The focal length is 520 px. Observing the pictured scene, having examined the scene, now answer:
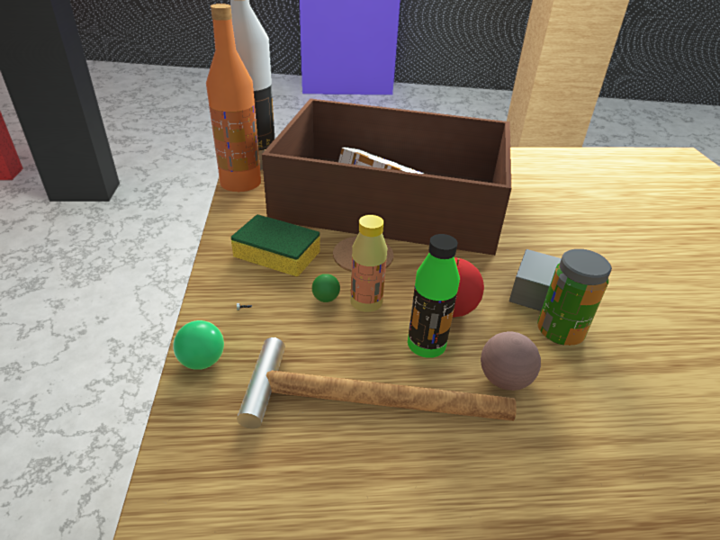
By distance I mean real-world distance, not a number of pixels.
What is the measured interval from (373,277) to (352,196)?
0.193 meters

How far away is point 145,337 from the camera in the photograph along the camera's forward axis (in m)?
1.751

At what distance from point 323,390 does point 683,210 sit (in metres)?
0.785

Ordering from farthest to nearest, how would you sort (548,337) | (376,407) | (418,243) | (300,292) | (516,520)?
(418,243)
(300,292)
(548,337)
(376,407)
(516,520)

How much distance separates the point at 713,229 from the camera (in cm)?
90.7

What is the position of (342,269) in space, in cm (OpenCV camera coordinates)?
(-2.6, -0.1, 77.7)

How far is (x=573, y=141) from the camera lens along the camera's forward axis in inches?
98.45

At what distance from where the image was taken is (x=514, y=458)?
1.757 ft

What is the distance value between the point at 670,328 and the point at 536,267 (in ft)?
0.637

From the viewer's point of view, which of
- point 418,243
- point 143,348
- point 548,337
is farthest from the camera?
point 143,348

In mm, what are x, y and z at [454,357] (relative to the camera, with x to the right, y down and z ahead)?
(117, 109, 644)

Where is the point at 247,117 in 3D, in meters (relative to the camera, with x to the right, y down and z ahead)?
(-0.189, -0.258, 0.877)

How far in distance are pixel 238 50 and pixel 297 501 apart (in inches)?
28.44

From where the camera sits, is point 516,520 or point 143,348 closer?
point 516,520

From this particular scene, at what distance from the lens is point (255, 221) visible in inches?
31.57

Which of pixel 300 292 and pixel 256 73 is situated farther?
pixel 256 73

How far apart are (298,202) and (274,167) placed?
0.067 m

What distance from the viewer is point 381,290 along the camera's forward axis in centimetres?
69.2

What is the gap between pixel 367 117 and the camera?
0.994 meters

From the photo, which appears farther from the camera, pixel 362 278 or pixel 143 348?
pixel 143 348

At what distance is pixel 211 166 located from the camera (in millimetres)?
2754

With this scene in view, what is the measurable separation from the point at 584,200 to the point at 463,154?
0.241m

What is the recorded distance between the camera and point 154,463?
20.29 inches
